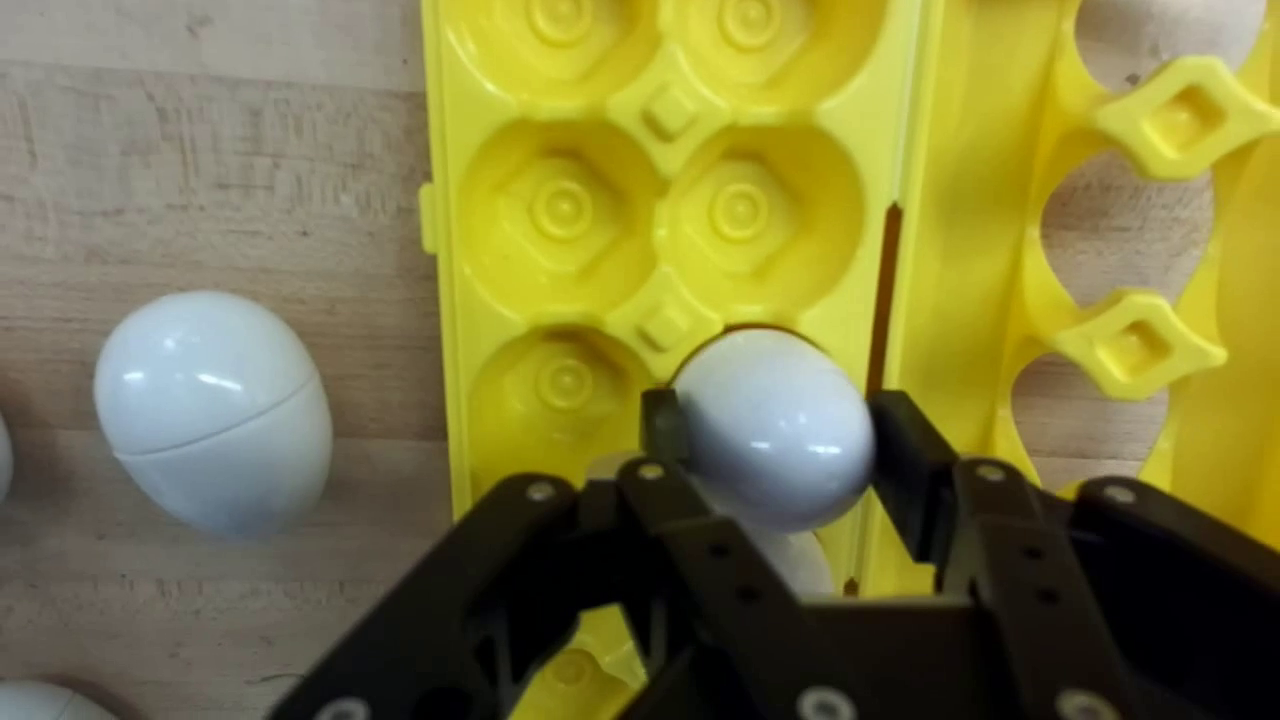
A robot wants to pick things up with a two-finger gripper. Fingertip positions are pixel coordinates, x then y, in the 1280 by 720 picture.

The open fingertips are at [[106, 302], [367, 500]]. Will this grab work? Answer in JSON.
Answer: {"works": true}

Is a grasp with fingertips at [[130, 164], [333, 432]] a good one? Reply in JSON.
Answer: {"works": false, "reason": "finger_hits_object"}

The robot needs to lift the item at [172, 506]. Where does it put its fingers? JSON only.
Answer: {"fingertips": [[137, 277], [341, 516]]}

